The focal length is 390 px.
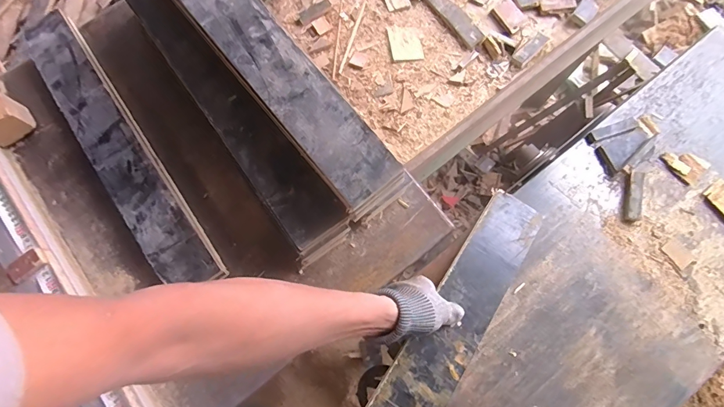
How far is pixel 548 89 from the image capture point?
1.07 meters

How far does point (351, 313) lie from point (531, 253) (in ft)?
1.14

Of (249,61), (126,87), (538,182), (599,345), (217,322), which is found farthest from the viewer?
(126,87)

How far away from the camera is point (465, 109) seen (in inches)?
28.39

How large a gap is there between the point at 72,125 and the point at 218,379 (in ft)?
1.57

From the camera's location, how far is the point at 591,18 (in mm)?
781

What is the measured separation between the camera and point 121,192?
0.61m

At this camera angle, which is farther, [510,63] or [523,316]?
[510,63]

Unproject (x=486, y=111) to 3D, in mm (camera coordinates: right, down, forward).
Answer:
(227, -169, 716)

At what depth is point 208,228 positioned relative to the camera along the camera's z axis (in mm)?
627

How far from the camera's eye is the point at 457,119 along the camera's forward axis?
2.346 feet

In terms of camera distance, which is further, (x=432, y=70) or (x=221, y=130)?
(x=432, y=70)

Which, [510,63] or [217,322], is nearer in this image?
[217,322]

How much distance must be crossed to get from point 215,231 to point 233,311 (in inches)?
13.47

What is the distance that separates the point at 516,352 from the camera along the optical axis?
0.58 m

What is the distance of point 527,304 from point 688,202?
1.027 feet

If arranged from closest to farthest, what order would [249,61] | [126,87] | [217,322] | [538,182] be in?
[217,322], [249,61], [538,182], [126,87]

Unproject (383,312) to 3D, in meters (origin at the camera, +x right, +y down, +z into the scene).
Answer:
(0.023, 0.120, 0.431)

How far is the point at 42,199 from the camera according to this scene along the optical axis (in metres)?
0.64

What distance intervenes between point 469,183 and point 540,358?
0.54 metres

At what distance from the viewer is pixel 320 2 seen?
80.3cm

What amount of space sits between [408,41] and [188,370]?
0.69 metres

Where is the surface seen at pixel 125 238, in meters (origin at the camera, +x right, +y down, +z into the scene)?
(-0.372, 0.054, 0.614)
